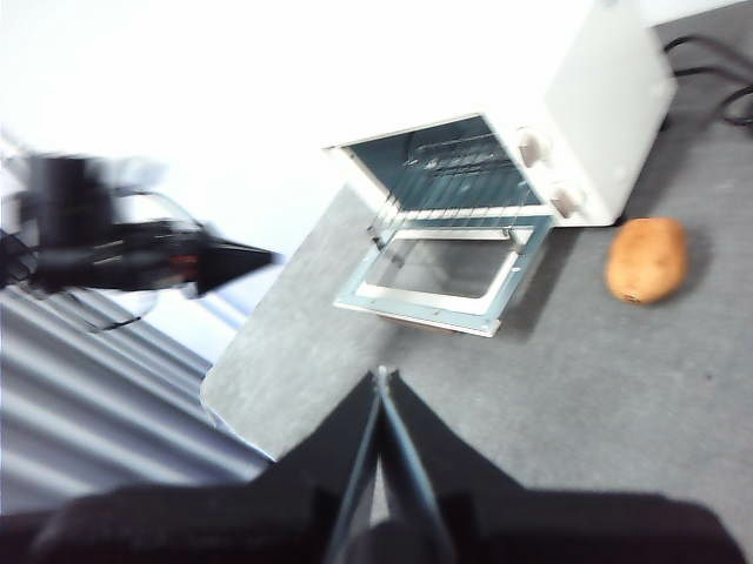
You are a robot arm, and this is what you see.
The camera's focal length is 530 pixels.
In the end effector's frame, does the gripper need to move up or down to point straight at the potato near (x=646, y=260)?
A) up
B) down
B
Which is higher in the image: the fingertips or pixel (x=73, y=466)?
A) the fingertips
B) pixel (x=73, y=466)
A
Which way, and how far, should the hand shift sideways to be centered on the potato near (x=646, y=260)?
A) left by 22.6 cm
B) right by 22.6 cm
B
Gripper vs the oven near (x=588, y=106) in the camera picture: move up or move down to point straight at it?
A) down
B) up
B
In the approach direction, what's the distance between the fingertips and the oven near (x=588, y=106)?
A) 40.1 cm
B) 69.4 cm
A
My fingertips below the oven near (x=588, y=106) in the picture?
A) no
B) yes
B
